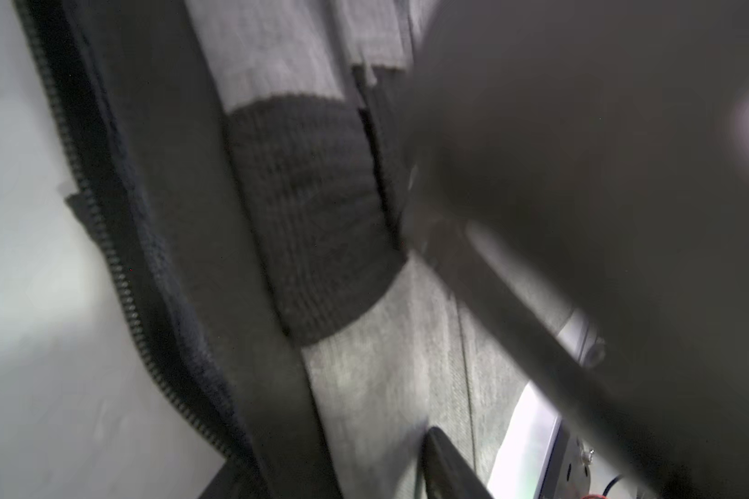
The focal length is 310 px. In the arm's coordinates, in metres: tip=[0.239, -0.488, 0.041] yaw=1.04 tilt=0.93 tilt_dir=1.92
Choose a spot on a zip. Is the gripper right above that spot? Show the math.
Zip: pixel (36, 48)
Where the gripper would land: (350, 444)
Gap right in the picture ~ -0.080 m
Gap up in the picture ~ 0.084 m
Picture right, in the arm's axes = (cos(yaw), sin(yaw)) = (cos(1.04), sin(1.04)) = (0.506, 0.862)
Picture up, in the arm's axes = (-sin(yaw), cos(yaw)) = (-0.862, 0.506)
Move = gap right * picture right + gap up * picture up = -0.080 * (0.506, 0.862) + 0.084 * (-0.862, 0.506) = (-0.113, -0.026) m
Target = tip + move = (0.239, -0.488) + (-0.113, -0.026) = (0.126, -0.514) m
Distance to move = sqrt((-0.113)**2 + (-0.026)**2) = 0.116 m
Lined up (within 0.02 m)? 0.116 >= 0.02, so no
